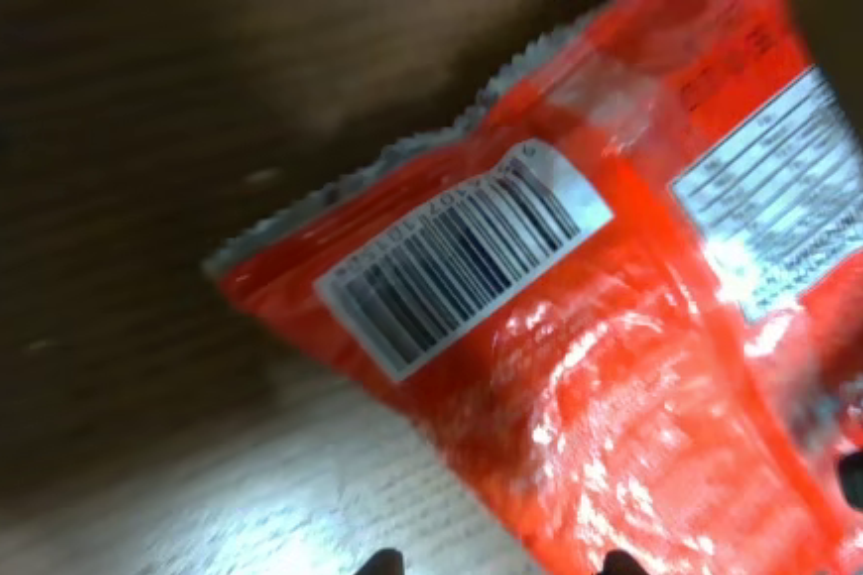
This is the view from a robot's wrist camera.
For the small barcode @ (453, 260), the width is 2.0 cm.
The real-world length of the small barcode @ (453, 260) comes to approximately 4.3 cm.
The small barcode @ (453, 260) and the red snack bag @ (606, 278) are 2.6 cm apart.
